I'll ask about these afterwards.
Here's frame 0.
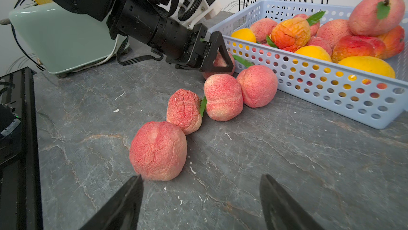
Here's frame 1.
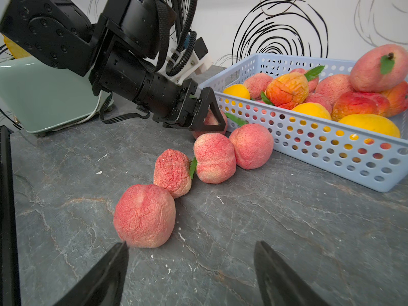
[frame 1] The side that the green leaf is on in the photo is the right.
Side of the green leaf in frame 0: right.
